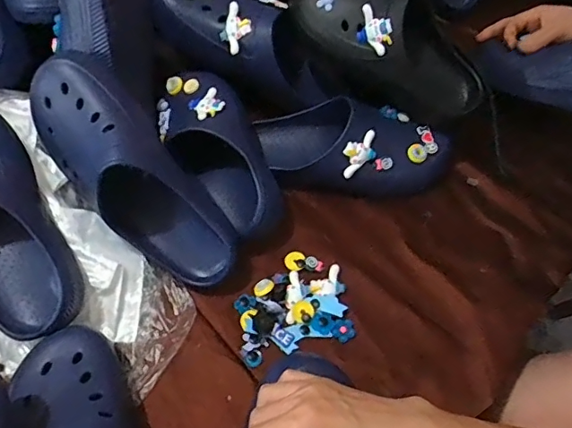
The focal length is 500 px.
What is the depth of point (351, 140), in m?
0.600
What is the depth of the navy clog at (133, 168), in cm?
53.8
